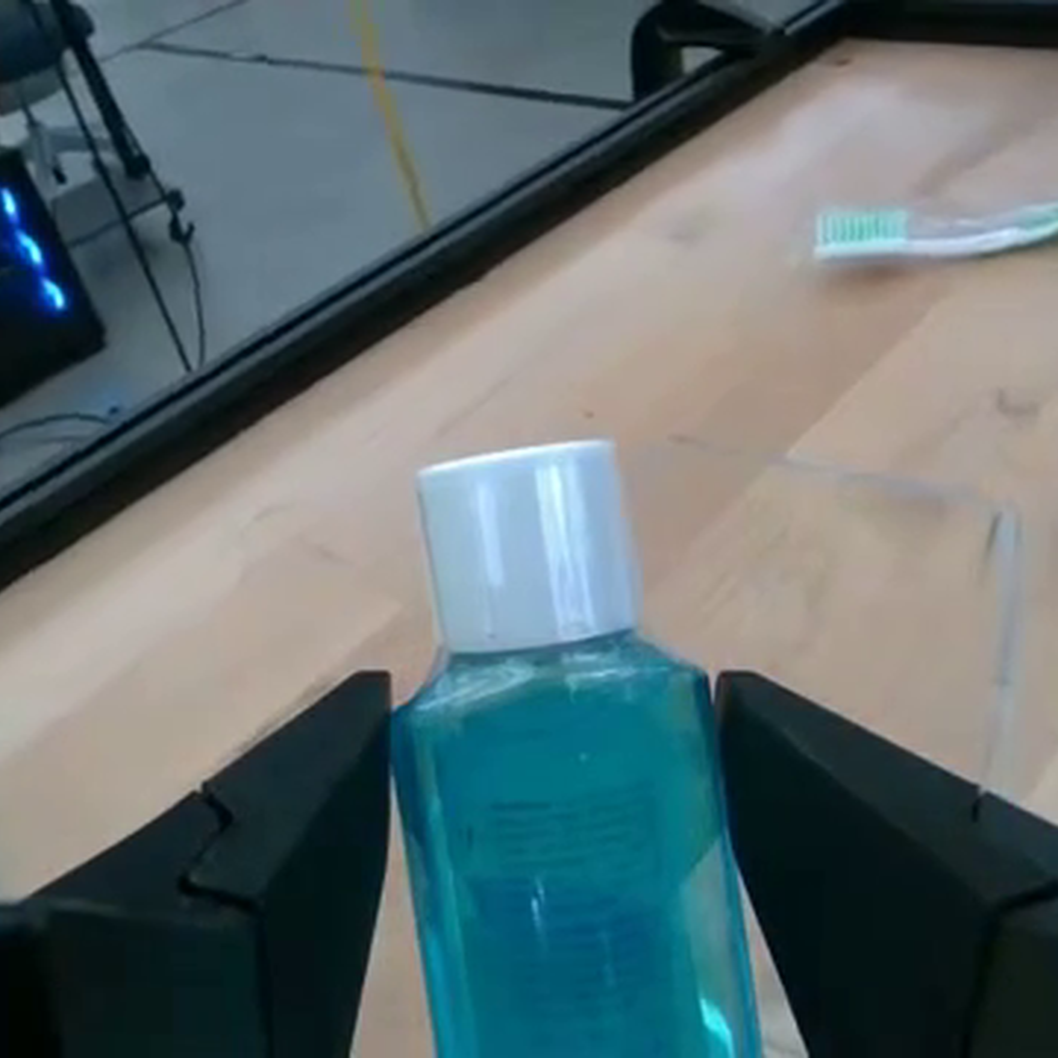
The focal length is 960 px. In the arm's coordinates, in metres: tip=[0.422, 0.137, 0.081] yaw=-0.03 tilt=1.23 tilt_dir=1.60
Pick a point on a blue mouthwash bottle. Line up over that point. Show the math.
Blue mouthwash bottle: at (542, 794)
Going straight down, the gripper lands at: (551, 704)
Gap right in the image ≈ -0.002 m
Gap up in the image ≈ -0.016 m
Image right, in the arm's axes = (cos(yaw), sin(yaw)) = (cos(-0.03), sin(-0.03)) = (1.000, -0.030)
Image up, in the arm's axes = (-sin(yaw), cos(yaw)) = (0.030, 1.000)
Move = gap right × image right + gap up × image up = -0.002 × (1.000, -0.030) + (-0.016) × (0.030, 1.000) = (-0.002, -0.016) m
Goal = tip + move = (0.422, 0.137) + (-0.002, -0.016) = (0.420, 0.121) m
Length of the move = √((-0.002)² + (-0.016)²) = 0.016 m
Lined up before the move (within 0.02 m)? 0.016 < 0.02, so yes
